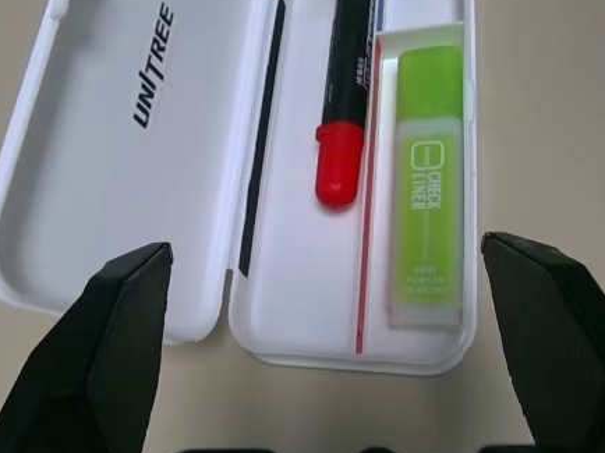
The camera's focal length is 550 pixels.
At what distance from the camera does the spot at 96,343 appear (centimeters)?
8.5 cm
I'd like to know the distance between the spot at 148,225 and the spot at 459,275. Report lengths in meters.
0.109 m
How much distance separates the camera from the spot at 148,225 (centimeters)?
19.1 cm
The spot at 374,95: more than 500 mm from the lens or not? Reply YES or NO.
NO
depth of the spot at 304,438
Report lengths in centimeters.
18.9 cm
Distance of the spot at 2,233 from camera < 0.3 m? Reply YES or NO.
YES
